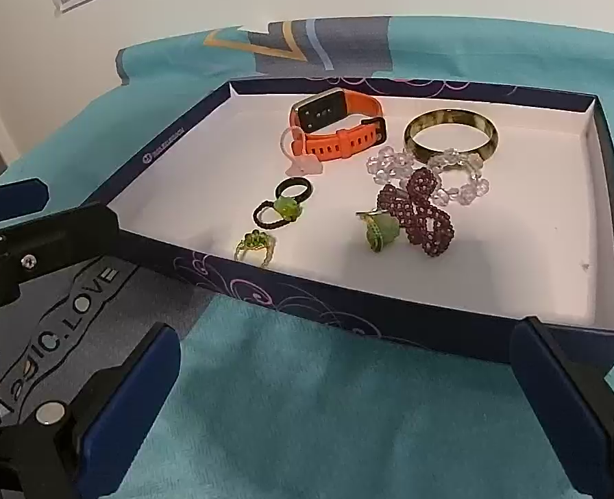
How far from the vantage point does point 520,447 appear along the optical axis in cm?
12.2

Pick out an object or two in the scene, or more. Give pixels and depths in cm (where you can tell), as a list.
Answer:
- tray [410, 319]: 15.0 cm
- gold ring [255, 247]

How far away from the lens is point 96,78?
66.6cm

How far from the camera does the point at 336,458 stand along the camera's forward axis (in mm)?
139

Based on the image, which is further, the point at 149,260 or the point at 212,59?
the point at 212,59

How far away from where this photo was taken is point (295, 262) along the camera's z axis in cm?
21.2

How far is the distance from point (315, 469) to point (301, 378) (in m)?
0.040

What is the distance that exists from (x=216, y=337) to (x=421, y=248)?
4.21 inches

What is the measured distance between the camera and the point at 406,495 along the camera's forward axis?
123 mm

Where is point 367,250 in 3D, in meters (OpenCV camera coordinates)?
(0.030, 0.001, 0.207)

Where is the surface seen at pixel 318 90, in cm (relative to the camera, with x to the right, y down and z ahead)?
(0.8, -12.3, 31.0)

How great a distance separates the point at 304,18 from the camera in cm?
40.4

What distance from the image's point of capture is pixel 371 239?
20.7 cm

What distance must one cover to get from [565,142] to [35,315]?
0.359 metres

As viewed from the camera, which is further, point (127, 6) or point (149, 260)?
point (127, 6)

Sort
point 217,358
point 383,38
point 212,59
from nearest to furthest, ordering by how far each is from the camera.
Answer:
point 217,358
point 383,38
point 212,59

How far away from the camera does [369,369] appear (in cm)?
16.2

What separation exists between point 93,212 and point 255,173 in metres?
0.156
